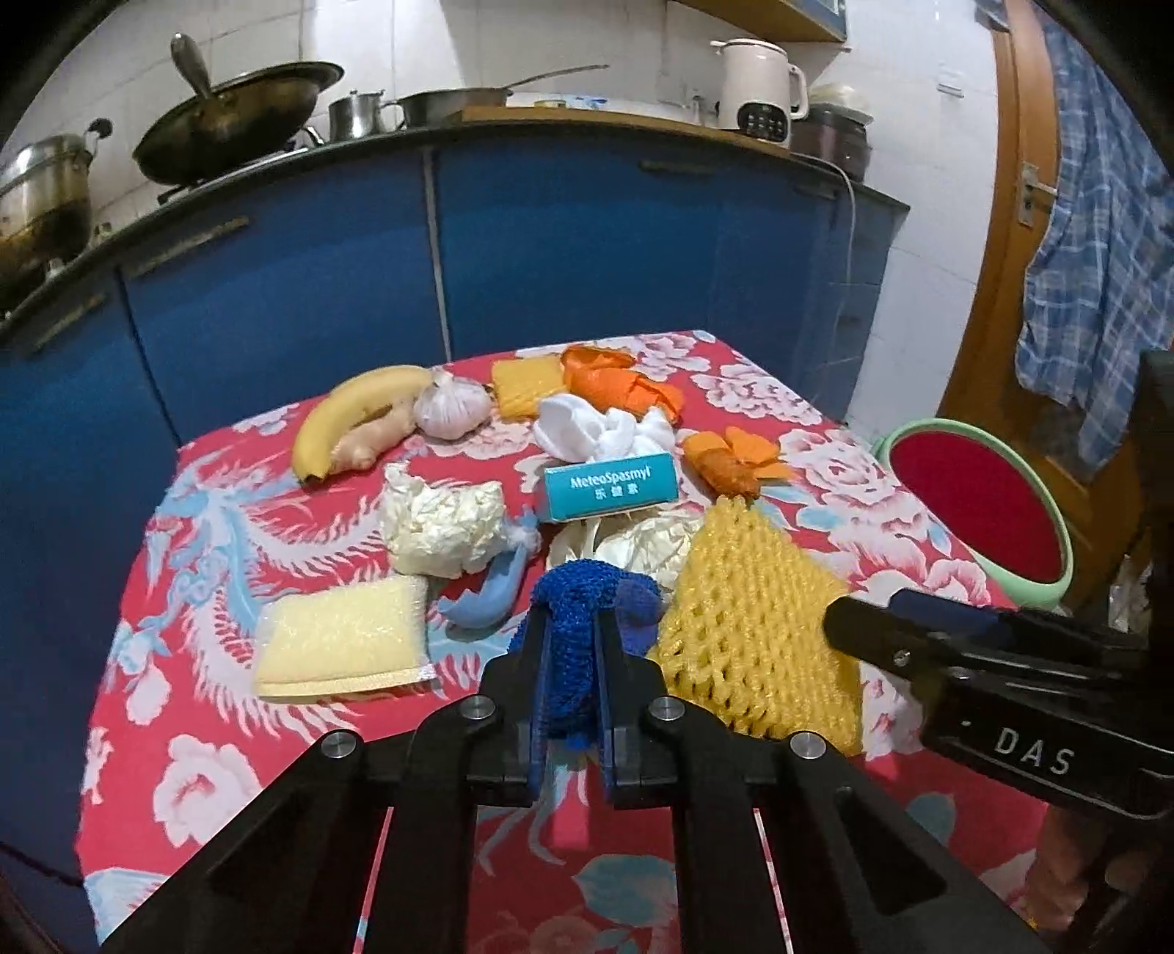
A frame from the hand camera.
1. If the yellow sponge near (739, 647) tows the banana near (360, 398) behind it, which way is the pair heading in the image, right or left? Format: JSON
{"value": "right"}
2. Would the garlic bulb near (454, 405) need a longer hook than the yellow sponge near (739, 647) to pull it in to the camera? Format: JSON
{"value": "yes"}
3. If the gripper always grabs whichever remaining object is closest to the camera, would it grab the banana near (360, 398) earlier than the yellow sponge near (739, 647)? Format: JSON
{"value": "no"}
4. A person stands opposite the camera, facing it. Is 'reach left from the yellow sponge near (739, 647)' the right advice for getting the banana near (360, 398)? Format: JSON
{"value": "no"}
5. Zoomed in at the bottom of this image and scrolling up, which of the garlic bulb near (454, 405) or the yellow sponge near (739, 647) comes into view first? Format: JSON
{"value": "the yellow sponge"}
